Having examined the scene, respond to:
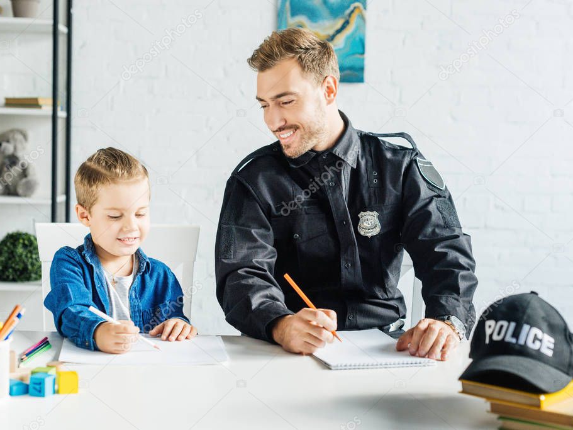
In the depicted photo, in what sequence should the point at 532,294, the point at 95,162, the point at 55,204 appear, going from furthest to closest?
1. the point at 55,204
2. the point at 95,162
3. the point at 532,294

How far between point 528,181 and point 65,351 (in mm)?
2149

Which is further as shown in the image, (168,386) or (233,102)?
(233,102)

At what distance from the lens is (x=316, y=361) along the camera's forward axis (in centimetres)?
112

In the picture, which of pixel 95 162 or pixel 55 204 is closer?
pixel 95 162

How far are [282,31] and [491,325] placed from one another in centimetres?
98

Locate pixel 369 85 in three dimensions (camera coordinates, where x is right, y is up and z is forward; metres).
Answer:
(0.34, 0.52, 2.68)

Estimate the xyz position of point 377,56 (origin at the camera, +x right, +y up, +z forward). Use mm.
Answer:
(368, 639, 2670)

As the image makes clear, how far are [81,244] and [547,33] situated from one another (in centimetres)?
210

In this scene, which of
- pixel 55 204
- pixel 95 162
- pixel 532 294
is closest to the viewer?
pixel 532 294

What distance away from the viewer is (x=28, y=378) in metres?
0.93

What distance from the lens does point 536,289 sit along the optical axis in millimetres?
2729

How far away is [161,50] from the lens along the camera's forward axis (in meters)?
2.65

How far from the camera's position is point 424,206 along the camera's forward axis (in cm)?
152

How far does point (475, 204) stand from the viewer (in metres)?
2.73

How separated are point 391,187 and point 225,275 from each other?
44 cm

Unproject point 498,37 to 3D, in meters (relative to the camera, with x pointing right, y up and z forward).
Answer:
(0.86, 0.72, 2.68)

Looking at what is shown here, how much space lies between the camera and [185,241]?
1.61m

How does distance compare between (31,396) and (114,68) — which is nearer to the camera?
(31,396)

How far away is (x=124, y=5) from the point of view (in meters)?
2.63

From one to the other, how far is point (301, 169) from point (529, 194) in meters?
1.55

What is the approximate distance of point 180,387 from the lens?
96 centimetres

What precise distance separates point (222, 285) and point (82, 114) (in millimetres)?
1533
